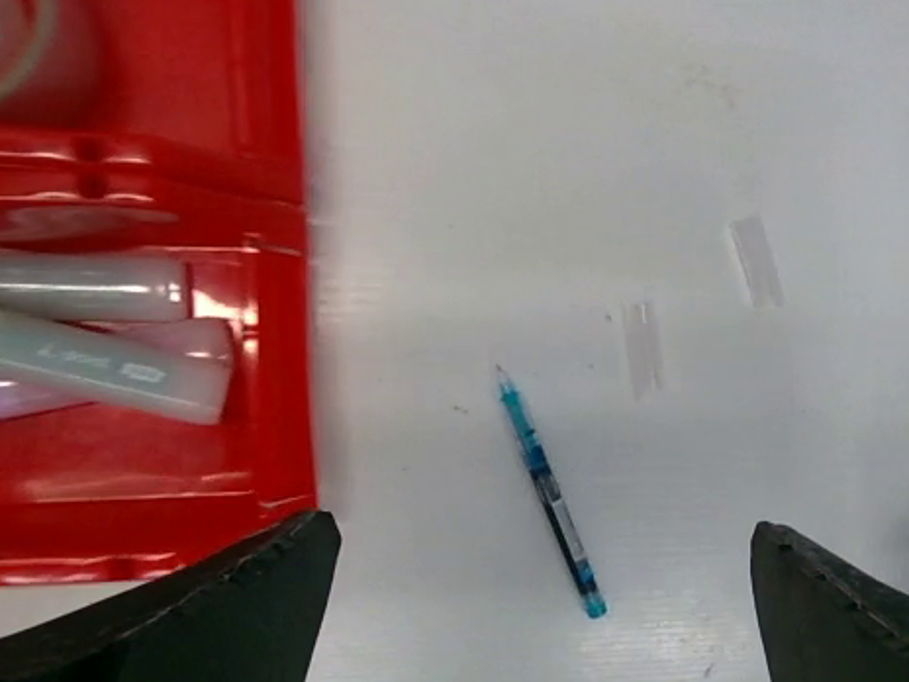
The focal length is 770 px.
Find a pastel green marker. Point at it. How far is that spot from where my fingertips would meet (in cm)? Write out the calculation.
Where the fingertips would meet: pixel (538, 534), depth ≈ 14.9 cm
Pastel green marker: pixel (96, 367), depth ≈ 26.2 cm
Forward = object depth - fingertip depth = 26.2 - 14.9 = 11.3 cm
Right of the fingertips ≈ -15.6 cm
Down from the fingertips ≈ -4.4 cm
Distance = √(forward² + right² + down²) = √(11.3² + (-15.6)² + (-4.4)²) = 19.8 cm
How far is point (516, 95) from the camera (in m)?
0.32
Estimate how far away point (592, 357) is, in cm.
34.4
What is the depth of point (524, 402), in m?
0.34
